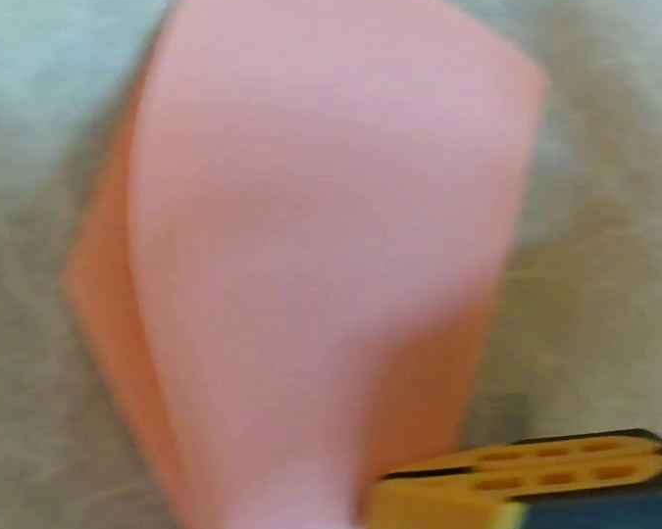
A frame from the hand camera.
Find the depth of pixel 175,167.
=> 12.2 centimetres
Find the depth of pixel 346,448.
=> 13.9 centimetres
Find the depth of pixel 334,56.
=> 14.4 centimetres
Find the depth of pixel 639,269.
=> 20.6 centimetres
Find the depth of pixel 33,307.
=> 10.6 centimetres
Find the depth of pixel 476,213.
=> 16.4 centimetres
